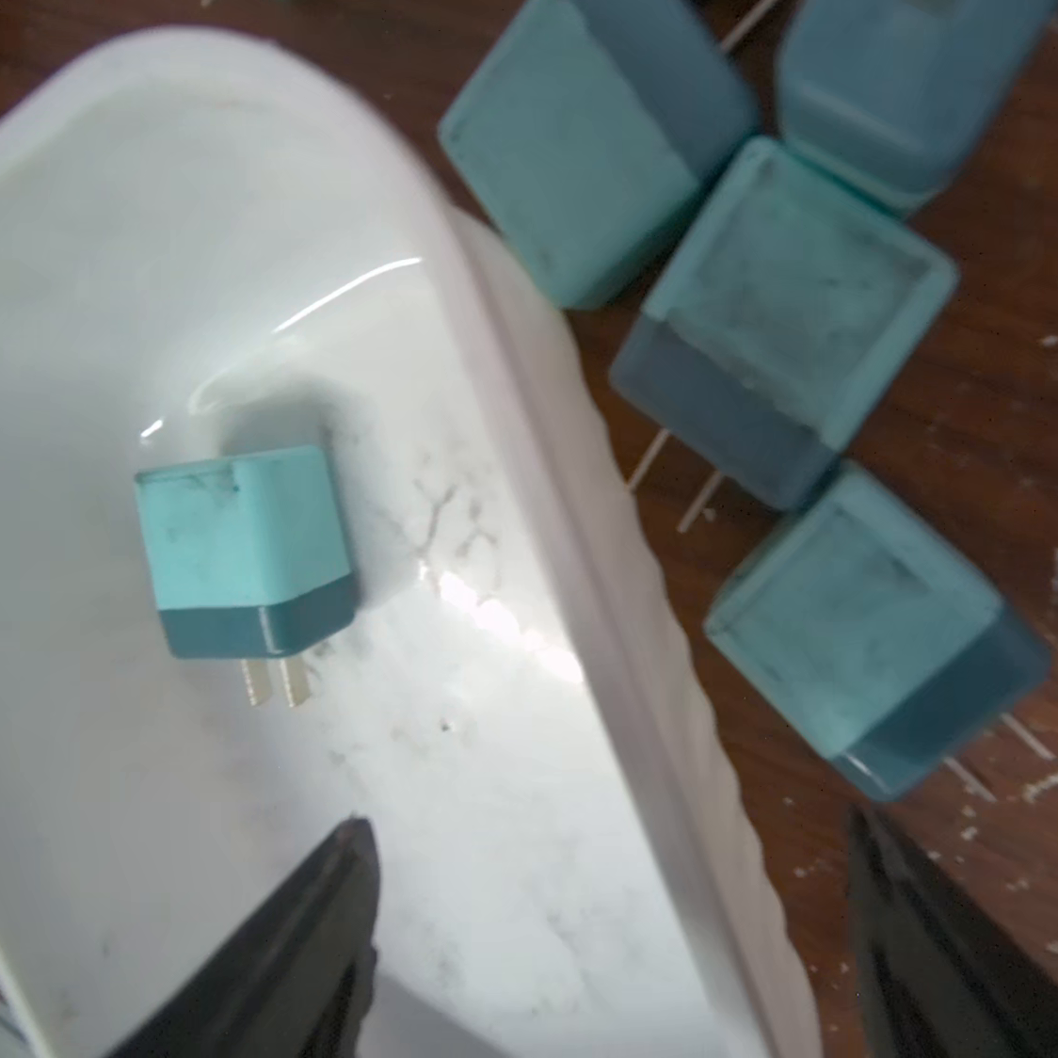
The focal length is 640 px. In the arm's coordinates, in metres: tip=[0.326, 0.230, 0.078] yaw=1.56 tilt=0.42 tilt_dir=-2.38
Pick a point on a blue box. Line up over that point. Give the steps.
Blue box: pixel (797, 298)
Going straight down, the gripper lands at: (651, 685)
Gap right in the picture ~ 0.027 m
Gap up in the picture ~ 0.078 m
Picture right, in the arm's axes = (cos(yaw), sin(yaw)) = (cos(1.56), sin(1.56)) = (0.011, 1.000)
Picture up, in the arm's axes = (-sin(yaw), cos(yaw)) = (-1.000, 0.011)
Move = gap right * picture right + gap up * picture up = 0.027 * (0.011, 1.000) + 0.078 * (-1.000, 0.011) = (-0.078, 0.028) m
New position = tip + move = (0.326, 0.230) + (-0.078, 0.028) = (0.248, 0.258) m
Distance to move = sqrt((-0.078)**2 + 0.028**2) = 0.083 m
Lined up already (within 0.02 m)? 0.083 >= 0.02, so no
